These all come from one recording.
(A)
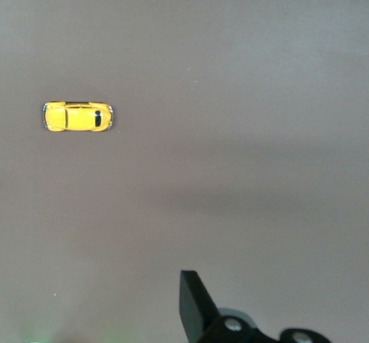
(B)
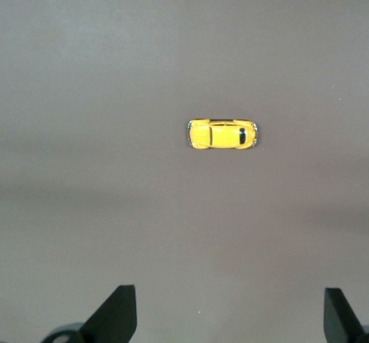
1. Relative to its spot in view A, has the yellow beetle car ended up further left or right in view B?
right
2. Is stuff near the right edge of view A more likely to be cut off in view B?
yes
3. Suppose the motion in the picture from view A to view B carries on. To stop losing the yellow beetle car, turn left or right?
right
